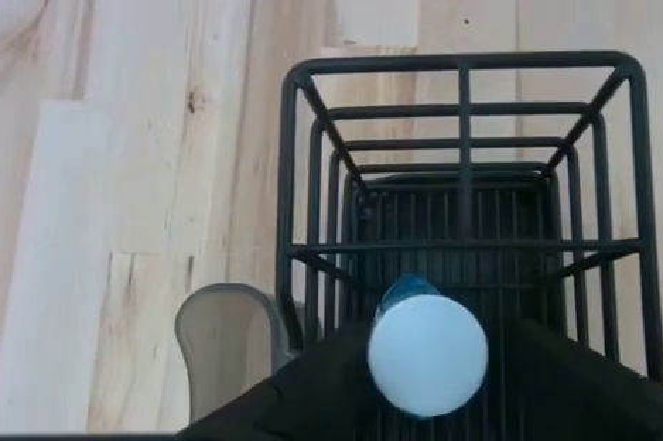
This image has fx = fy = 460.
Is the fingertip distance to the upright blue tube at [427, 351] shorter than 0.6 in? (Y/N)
N

